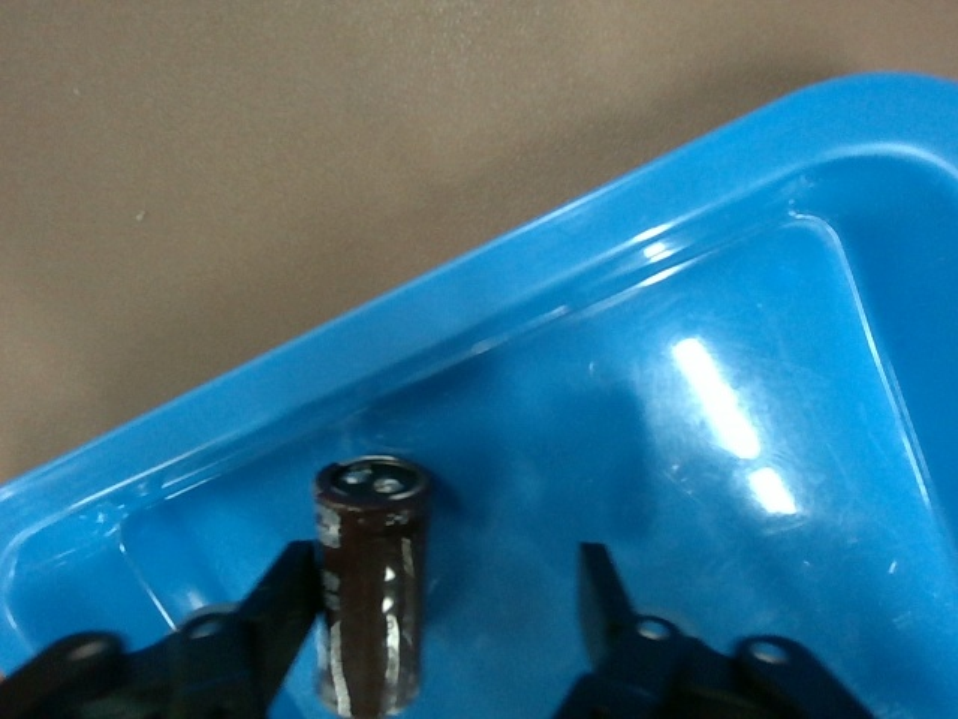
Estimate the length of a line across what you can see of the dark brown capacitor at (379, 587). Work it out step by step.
Actual span ~ 2.4 cm
Edges: (322, 587), (424, 587)
Span in pixels = 424 - 322 = 102 px
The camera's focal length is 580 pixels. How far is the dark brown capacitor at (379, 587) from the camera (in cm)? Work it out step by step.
Distance = focal length * actual span / span in pixels = 580 * 2.4 / 102 = 13.6 cm
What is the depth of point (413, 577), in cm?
13.9
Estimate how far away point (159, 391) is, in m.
0.164
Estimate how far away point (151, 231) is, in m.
0.153
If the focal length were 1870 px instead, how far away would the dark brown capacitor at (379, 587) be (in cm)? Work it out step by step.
Distance = focal length * actual span / span in pixels = 1870 * 2.4 / 102 = 44.0 cm
